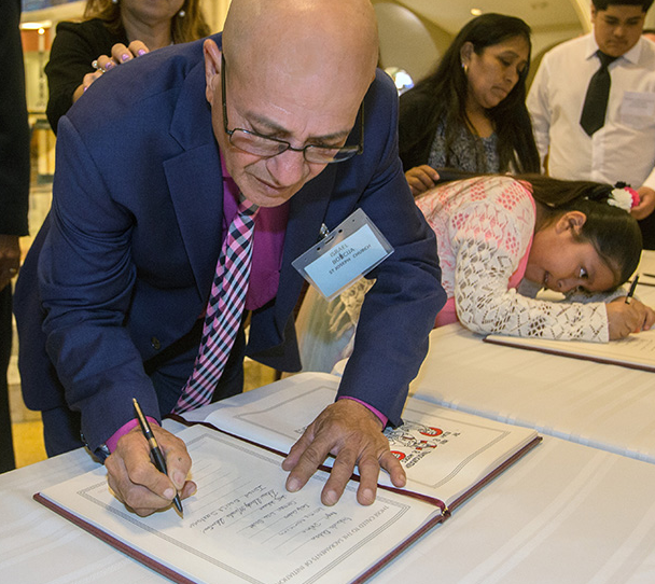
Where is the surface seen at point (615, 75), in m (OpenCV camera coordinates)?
(1.19, -0.89, 2.83)

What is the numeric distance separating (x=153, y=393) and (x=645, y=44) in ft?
8.91

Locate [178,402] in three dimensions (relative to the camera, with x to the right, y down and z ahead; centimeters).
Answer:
(-25, 19, 122)

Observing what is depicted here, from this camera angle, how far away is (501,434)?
35.6 inches

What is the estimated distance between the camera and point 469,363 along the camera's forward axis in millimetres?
1266

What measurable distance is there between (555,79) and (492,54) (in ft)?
3.69

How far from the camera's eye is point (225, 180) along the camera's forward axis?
97cm

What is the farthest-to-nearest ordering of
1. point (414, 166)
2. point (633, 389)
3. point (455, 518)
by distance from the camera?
point (414, 166) > point (633, 389) > point (455, 518)

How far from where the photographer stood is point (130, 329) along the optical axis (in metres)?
1.06

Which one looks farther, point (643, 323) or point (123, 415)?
point (643, 323)

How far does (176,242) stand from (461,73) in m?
1.41

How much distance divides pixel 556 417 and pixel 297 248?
0.44 meters

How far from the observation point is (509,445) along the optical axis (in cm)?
86

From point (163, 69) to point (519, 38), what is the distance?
145cm

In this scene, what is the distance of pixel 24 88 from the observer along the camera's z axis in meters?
1.88

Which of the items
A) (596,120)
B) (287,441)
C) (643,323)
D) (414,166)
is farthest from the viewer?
(596,120)

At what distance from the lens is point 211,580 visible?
601mm

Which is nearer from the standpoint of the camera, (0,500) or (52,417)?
(0,500)

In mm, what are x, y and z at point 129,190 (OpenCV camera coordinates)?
(-237, -122, 849)

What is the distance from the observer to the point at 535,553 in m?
0.66

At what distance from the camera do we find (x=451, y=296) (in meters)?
1.62

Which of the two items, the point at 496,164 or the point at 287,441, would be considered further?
the point at 496,164

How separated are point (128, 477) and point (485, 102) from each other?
1703mm
